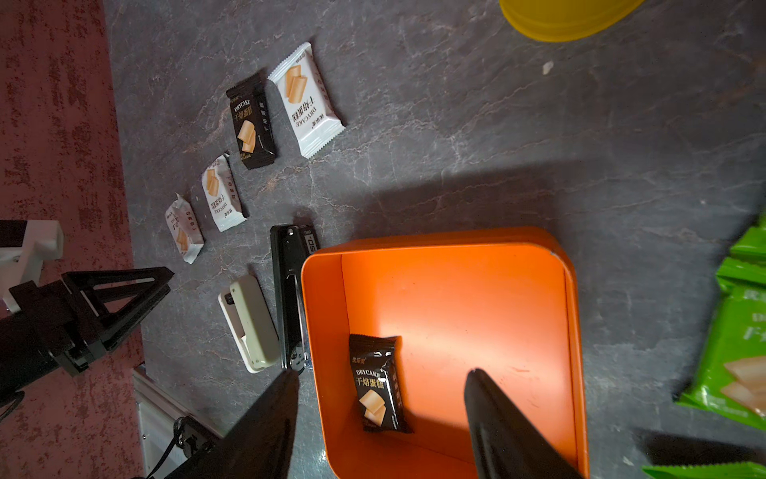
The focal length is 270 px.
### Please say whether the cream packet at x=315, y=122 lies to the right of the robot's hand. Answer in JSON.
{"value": false}

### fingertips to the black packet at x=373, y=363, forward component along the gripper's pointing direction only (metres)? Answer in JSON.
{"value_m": 0.108}

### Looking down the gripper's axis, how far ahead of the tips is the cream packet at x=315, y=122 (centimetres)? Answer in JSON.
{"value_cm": 20.4}

